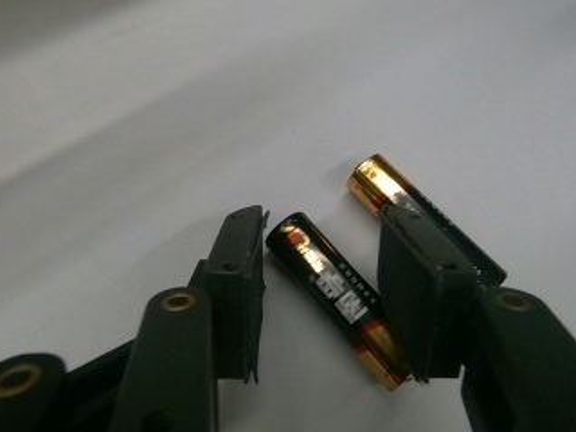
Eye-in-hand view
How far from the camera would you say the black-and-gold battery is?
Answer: ~10.2 cm
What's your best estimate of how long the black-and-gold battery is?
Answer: ~4.9 cm
